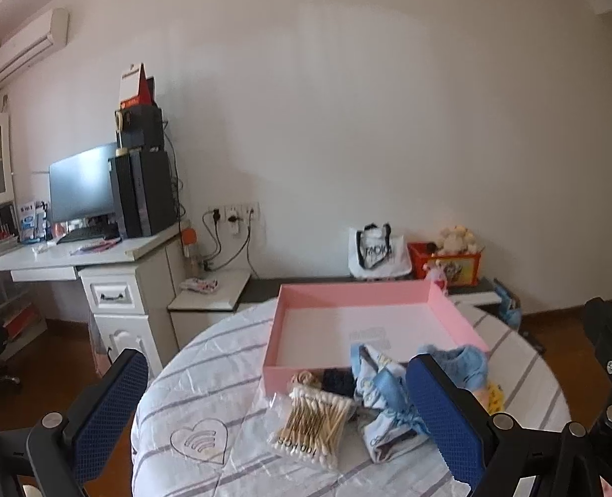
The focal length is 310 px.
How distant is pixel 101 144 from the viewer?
1.82 metres

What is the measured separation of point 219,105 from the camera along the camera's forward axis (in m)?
1.67

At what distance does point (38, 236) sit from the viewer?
1.97 meters

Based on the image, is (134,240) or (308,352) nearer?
(308,352)

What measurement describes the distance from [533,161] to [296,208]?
1532 millimetres

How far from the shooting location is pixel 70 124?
1.80m

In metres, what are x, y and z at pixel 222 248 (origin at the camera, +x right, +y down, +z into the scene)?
(-0.506, -0.005, 1.876)

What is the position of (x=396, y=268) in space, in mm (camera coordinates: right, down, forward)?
(452, 98, 1518)

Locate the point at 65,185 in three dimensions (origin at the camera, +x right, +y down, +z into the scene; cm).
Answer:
(-176.3, -49.6, 179.7)

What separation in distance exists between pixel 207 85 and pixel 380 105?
3.316 feet

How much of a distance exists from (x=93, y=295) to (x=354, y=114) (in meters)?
1.73

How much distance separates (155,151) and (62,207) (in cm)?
111.6

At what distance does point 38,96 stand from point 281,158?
230.4 centimetres

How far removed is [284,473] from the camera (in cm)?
23.5

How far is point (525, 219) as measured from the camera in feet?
5.31

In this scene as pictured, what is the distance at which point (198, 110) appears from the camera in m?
1.69

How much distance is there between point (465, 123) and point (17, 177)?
3.62 meters

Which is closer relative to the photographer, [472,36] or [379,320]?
[379,320]

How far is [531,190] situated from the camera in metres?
1.57

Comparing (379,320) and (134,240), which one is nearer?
(379,320)

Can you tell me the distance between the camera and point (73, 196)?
1809 mm
